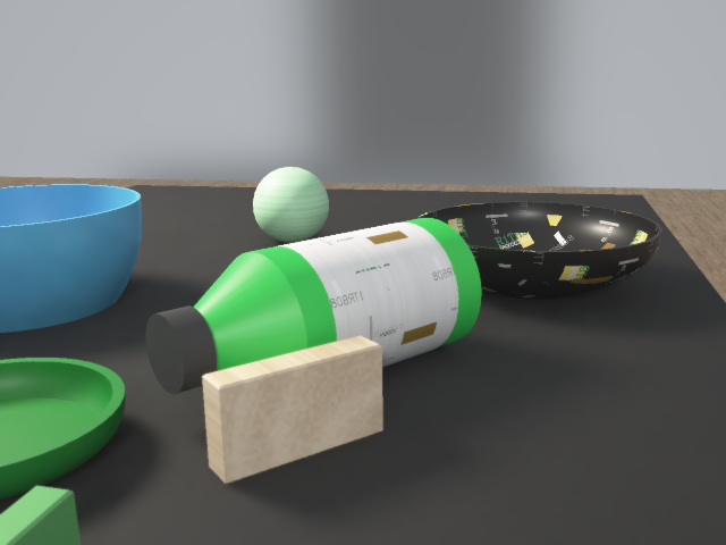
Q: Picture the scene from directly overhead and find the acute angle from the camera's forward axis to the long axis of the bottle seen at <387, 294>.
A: 50 degrees
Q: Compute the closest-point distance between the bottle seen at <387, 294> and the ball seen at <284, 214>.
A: 7 in
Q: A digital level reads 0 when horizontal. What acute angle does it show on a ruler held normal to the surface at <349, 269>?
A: 48 degrees
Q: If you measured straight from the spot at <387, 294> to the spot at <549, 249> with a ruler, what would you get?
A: 9 in
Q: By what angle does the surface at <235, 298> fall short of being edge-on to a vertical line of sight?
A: 49 degrees
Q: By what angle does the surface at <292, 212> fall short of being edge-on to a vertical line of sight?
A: 1 degree
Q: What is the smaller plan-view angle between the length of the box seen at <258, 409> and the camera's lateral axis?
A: 34 degrees
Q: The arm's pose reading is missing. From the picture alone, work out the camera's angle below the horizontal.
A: 15 degrees
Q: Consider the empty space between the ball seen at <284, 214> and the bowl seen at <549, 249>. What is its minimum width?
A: 4 in
